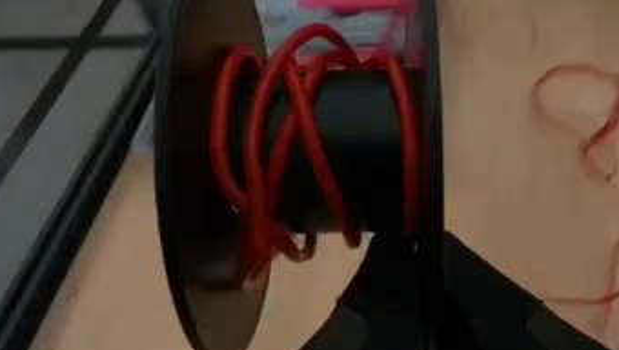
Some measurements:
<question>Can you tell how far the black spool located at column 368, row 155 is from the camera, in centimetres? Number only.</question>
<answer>10.7</answer>
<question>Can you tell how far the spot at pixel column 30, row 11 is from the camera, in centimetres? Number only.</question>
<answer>219.2</answer>
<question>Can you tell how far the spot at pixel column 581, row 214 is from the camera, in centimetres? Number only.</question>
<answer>34.9</answer>
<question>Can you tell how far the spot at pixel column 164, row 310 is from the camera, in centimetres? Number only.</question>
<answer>37.6</answer>
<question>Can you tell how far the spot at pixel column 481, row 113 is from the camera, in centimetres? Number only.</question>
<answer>41.5</answer>
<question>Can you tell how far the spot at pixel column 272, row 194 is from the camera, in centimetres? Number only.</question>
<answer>11.1</answer>
